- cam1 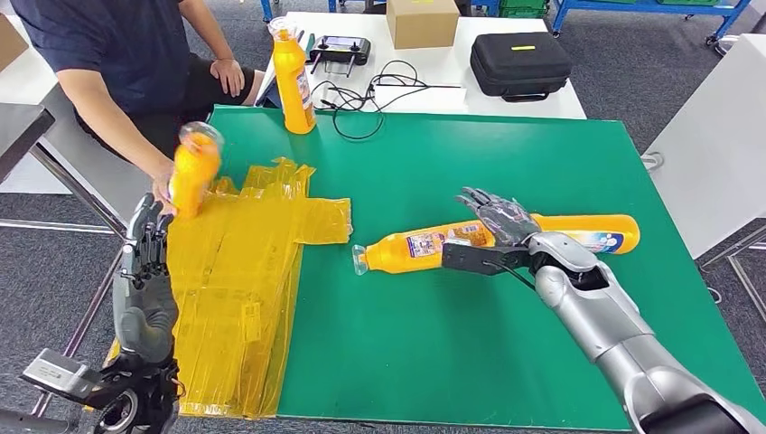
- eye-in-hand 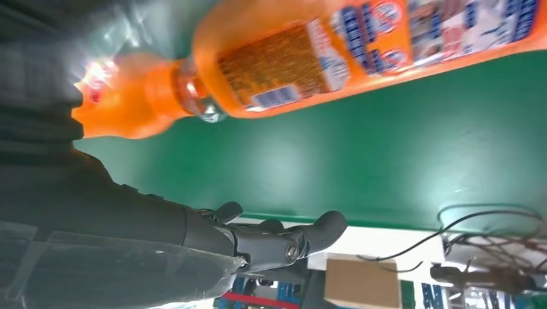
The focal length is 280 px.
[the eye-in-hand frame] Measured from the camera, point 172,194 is 62.0 centimeters away.
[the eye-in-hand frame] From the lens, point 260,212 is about 63.8 centimeters away.
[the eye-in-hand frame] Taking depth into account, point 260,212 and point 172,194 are 20.2 centimeters apart.
